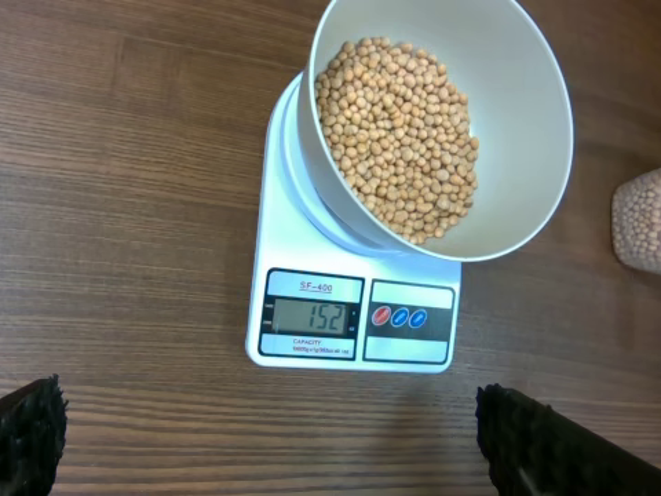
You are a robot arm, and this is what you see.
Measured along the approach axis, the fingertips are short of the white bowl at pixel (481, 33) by 0.237 meters.
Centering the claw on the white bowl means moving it 0.123 meters to the right and 0.071 meters up.
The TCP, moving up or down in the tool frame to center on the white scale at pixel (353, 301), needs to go 0.089 meters down.
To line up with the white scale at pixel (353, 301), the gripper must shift right.
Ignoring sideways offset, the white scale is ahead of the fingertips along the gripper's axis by 0.180 meters.
